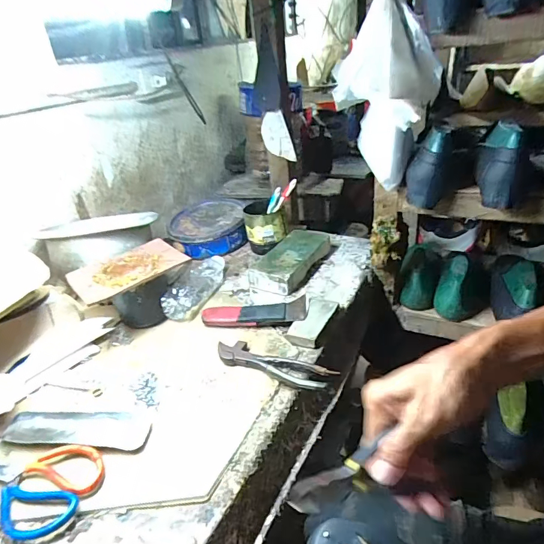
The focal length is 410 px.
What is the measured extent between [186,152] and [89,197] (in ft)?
1.17

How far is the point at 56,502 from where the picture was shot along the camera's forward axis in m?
0.45

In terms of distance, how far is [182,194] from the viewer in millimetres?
1208

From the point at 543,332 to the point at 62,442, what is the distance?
1.793ft

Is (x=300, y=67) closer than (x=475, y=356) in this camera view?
No

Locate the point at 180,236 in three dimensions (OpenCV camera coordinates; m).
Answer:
(-0.200, -0.077, 0.893)

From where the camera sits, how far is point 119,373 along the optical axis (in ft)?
2.03

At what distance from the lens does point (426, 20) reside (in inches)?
24.28

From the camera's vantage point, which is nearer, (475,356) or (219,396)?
(475,356)

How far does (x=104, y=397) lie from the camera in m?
0.57

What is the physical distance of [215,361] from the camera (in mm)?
604

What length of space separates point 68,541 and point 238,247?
60.0 cm

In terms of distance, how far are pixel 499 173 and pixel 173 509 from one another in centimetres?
59.8

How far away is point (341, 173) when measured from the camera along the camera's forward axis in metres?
1.22

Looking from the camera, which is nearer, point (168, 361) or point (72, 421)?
point (72, 421)

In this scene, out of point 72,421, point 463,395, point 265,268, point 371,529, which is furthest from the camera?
point 265,268

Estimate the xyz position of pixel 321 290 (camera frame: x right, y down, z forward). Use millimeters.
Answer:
(90, 34, 741)

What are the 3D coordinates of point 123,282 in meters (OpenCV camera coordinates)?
(-0.239, 0.017, 0.661)

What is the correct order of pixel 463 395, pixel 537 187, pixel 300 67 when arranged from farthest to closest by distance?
1. pixel 300 67
2. pixel 537 187
3. pixel 463 395

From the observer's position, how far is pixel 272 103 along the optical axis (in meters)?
0.89

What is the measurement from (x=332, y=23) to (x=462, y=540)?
180.0 centimetres

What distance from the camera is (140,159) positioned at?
1.06 metres

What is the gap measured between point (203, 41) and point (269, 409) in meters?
1.27
